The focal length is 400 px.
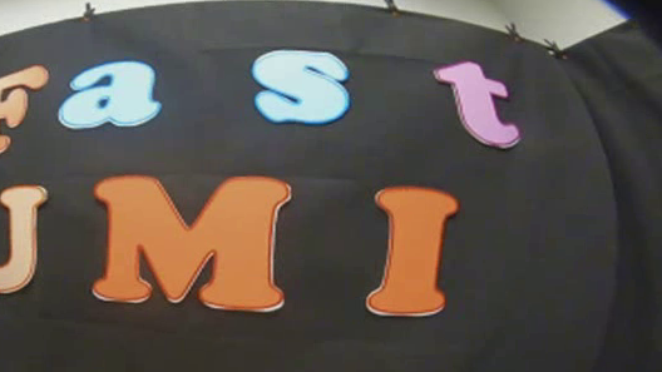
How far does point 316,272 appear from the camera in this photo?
0.657 meters

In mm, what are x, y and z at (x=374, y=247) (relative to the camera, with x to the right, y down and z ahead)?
(81, 101, 686)

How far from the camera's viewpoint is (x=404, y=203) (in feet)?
2.330

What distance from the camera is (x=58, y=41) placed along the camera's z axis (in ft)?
2.091

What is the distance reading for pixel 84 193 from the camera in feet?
1.977

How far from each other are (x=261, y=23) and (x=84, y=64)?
36.2cm

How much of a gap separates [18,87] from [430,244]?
88.9 cm

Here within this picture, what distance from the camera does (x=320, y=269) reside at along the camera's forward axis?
25.94 inches

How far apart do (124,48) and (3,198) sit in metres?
0.407

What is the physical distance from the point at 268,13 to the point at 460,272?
60.0cm

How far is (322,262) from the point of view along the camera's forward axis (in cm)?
66.2

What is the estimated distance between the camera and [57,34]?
0.640 metres

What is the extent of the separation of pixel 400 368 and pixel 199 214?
1.544ft

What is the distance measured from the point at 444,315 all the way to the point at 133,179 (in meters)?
0.636

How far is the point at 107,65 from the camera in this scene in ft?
2.122

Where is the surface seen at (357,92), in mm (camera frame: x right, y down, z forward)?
(69, -180, 723)

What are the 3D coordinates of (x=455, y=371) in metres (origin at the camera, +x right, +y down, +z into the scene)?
(0.292, 0.325, 0.695)

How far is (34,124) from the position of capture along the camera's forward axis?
603mm
